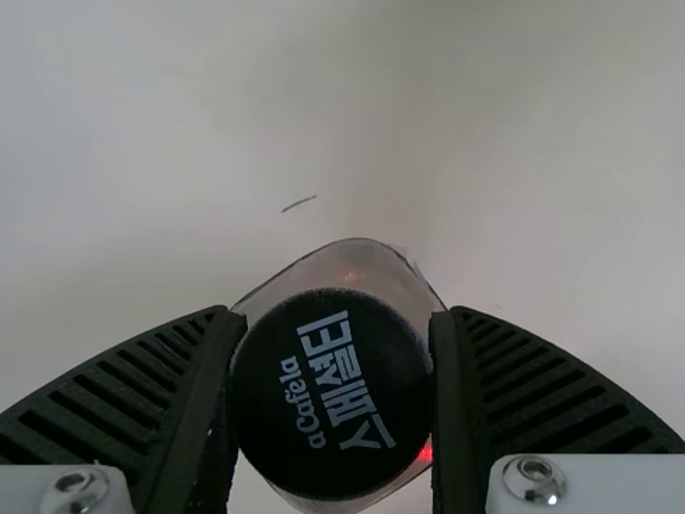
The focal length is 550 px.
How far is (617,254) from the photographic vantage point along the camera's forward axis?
0.327m

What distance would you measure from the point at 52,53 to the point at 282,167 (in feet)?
0.553

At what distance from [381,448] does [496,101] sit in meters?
0.298

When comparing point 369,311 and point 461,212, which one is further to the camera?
point 461,212

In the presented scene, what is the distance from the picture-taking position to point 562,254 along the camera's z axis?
1.076 feet

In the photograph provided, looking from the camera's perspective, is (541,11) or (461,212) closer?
(461,212)

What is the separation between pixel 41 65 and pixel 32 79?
0.011 metres

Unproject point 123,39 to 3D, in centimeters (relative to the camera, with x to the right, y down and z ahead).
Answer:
(-14.2, -14.1, 36.6)

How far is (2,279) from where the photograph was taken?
331 mm

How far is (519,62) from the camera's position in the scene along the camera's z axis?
358 millimetres

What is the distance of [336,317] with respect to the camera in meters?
0.104

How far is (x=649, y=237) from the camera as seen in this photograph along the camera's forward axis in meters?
0.329

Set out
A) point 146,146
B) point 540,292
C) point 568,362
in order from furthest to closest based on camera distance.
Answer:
1. point 146,146
2. point 540,292
3. point 568,362

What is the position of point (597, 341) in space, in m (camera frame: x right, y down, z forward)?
(0.152, 0.050, 0.315)

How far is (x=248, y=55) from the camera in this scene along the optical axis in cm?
36.2

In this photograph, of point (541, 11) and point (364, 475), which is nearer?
point (364, 475)

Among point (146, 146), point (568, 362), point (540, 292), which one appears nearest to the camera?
point (568, 362)

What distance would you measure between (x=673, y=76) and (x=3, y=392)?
0.460 metres

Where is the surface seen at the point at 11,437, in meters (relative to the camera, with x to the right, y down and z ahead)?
(-0.048, 0.026, 0.082)

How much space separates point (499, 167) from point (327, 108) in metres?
0.116

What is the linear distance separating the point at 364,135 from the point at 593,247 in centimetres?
15.9

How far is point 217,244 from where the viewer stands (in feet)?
1.093

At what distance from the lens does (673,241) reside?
0.328 m
